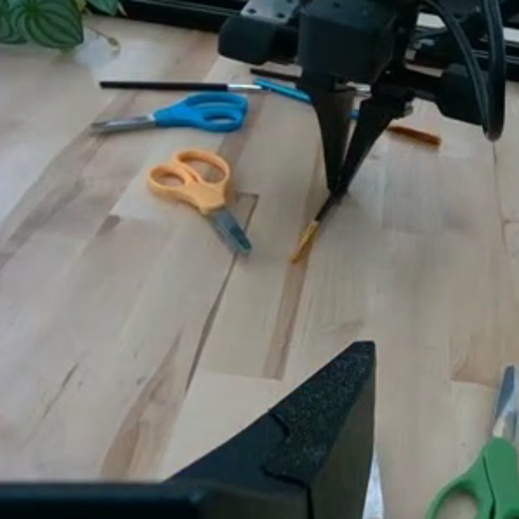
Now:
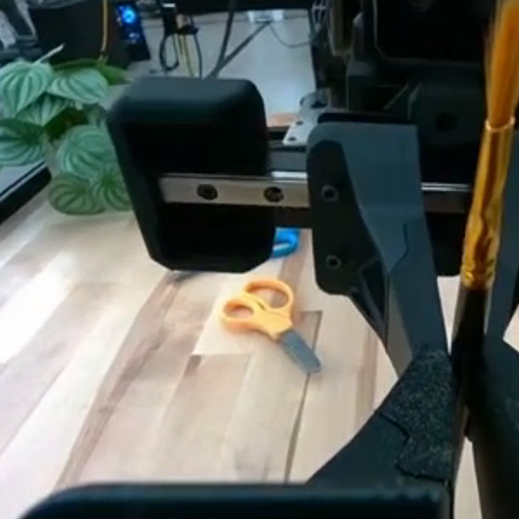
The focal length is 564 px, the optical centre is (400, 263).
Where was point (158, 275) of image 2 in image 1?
[81, 124]
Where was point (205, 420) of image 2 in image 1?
[116, 284]
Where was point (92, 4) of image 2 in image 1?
out of view
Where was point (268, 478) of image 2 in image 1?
[175, 355]
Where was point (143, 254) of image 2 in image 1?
[66, 96]
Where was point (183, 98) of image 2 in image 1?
moved
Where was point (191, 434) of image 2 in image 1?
[98, 295]
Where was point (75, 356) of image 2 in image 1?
out of view
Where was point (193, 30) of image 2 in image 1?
out of view
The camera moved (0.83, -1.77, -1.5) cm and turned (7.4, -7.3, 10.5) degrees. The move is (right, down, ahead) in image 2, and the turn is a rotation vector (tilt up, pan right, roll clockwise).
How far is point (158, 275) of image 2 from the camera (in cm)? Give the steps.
Same point in image 1: (81, 124)
Lens distortion: small
With the camera's turn undone = (81, 124) rotated by (-7.4, 7.3, -10.5) degrees = (162, 254)
Shift in y = 254 - 275 = -21 px
Pixels from centre = 254 - 263 = -9 px
Depth = (focal length * move down - pixels from centre * move ahead) / shift = (564 * (-1.77) - (-9) * (-1.5)) / (-21) = (-998.28 - 13.5) / (-21) = -1011.78 / (-21) = 48.2 cm
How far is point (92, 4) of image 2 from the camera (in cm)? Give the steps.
Same point in image 1: out of view, so can't triangulate
Estimated depth: about 385.2 cm
